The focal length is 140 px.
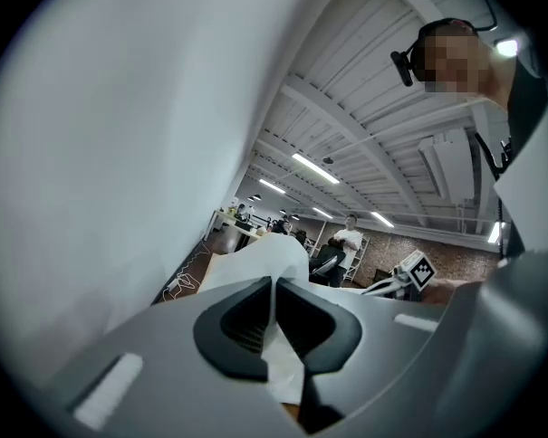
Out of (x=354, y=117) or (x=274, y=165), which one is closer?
(x=354, y=117)

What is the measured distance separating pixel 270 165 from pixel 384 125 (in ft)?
12.75

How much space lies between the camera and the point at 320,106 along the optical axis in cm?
149.8

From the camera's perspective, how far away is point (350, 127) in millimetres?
1681

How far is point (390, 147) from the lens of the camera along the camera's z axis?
72.30 inches

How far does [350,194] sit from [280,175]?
261.2cm

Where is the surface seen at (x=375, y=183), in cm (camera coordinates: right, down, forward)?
(276.3, -94.5, 316.9)

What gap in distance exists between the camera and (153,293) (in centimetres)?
79.5

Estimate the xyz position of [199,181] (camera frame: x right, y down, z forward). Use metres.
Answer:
(-0.654, -0.328, 1.087)

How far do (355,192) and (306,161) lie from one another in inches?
101.57

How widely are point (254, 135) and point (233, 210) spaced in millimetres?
1951

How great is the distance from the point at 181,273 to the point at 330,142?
3471 millimetres

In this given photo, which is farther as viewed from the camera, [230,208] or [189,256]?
[230,208]

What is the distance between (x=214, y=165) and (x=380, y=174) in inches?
139.19

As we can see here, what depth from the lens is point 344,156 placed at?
9.136ft

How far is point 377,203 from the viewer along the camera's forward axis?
4.18 meters

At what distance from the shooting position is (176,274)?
1328 mm

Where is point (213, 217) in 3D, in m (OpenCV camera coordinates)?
(-1.403, -0.024, 3.002)

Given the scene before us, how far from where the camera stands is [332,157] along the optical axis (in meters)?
3.08

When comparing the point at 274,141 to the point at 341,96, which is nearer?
the point at 341,96

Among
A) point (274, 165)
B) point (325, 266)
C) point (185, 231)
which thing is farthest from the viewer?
point (274, 165)

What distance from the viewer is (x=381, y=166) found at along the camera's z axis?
6.662 ft

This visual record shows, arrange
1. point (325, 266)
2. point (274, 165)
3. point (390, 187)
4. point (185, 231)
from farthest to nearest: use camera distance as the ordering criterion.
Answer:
point (274, 165), point (390, 187), point (325, 266), point (185, 231)
